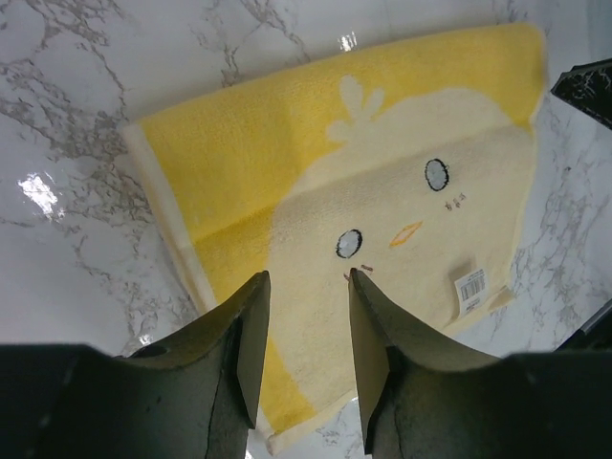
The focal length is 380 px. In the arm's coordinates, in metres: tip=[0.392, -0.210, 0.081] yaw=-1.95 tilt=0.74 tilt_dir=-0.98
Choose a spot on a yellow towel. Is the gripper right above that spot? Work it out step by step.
Yellow towel: pixel (381, 160)
Spot straight below the gripper: (260, 241)
Error right in the picture ≈ 0.075 m
Error up in the picture ≈ 0.038 m
Picture right, in the arm's axes = (cos(yaw), sin(yaw)) = (cos(-1.95), sin(-1.95)) = (-0.370, -0.929)
Picture up, in the arm's axes = (-sin(yaw), cos(yaw)) = (0.929, -0.370)
Move = error right × picture right + error up × picture up = 0.075 × (-0.370, -0.929) + 0.038 × (0.929, -0.370) = (0.008, -0.084) m
New position = tip + move = (0.392, -0.210) + (0.008, -0.084) = (0.400, -0.294) m
Distance to move = √(0.008² + (-0.084)²) = 0.084 m
Lined up (within 0.02 m)? 0.084 ≥ 0.02, so no
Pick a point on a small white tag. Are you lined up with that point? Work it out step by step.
Small white tag: pixel (472, 286)
Spot straight below the gripper: (260, 241)
Error right in the picture ≈ 0.177 m
Error up in the picture ≈ -0.067 m
Picture right, in the arm's axes = (cos(yaw), sin(yaw)) = (cos(-1.95), sin(-1.95)) = (-0.370, -0.929)
Picture up, in the arm's axes = (-sin(yaw), cos(yaw)) = (0.929, -0.370)
Move = error right × picture right + error up × picture up = 0.177 × (-0.370, -0.929) + (-0.067) × (0.929, -0.370) = (-0.128, -0.140) m
New position = tip + move = (0.392, -0.210) + (-0.128, -0.140) = (0.264, -0.350) m
Distance to move = √((-0.128)² + (-0.140)²) = 0.190 m
Lined up (within 0.02 m)? 0.190 ≥ 0.02, so no
